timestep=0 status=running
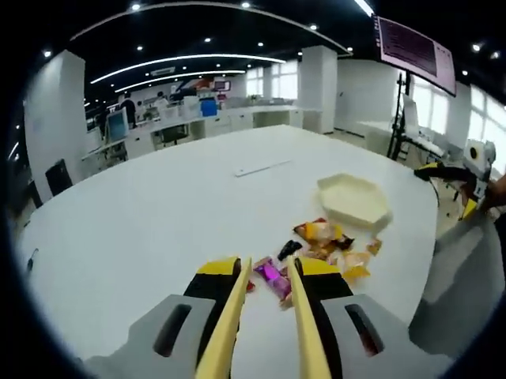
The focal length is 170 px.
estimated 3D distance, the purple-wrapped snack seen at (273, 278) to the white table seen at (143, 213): 378 millimeters
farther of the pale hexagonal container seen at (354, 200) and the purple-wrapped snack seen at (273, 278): The pale hexagonal container
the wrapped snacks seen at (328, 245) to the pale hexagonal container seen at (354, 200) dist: 188 millimeters
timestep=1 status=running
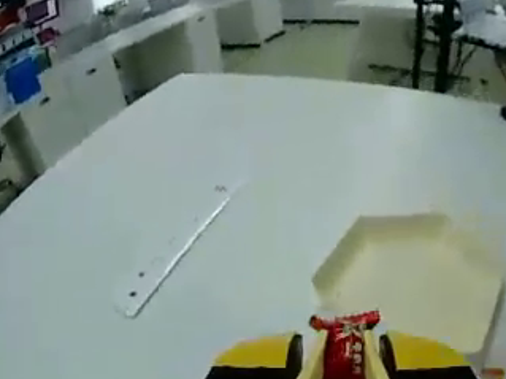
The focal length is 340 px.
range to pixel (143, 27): 2883 millimeters
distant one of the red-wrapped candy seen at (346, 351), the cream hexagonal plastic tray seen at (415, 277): The cream hexagonal plastic tray
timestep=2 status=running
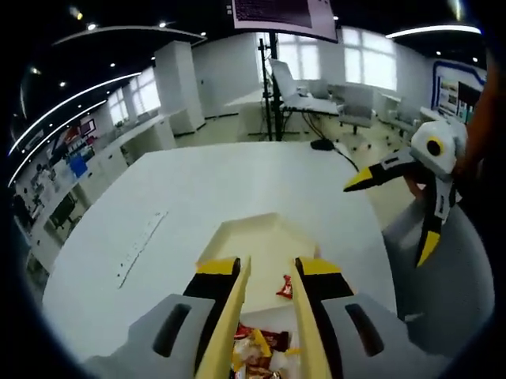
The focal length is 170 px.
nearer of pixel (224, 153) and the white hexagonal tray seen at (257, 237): The white hexagonal tray seen at (257, 237)
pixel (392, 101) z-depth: 2651 millimeters
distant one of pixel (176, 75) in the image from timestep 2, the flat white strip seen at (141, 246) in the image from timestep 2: Pixel (176, 75) in the image from timestep 2
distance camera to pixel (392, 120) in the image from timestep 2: 2190 millimeters
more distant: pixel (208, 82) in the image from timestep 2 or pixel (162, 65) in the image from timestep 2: Pixel (208, 82) in the image from timestep 2
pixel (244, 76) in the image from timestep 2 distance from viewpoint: 3702 millimeters
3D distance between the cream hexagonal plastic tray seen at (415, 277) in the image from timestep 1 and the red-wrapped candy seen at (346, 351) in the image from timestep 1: 289 millimeters
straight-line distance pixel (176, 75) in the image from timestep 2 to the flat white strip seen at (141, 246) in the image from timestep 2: 4203 millimeters
